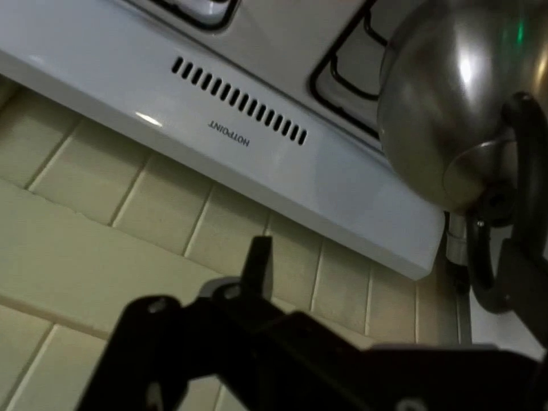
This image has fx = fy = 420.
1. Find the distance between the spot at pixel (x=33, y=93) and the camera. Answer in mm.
479
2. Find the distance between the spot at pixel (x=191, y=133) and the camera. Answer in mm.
437
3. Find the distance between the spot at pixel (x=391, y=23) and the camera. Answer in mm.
392
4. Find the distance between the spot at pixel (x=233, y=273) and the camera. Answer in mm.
494
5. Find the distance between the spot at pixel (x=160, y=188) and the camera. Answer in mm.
503
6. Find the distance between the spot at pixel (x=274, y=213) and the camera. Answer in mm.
566
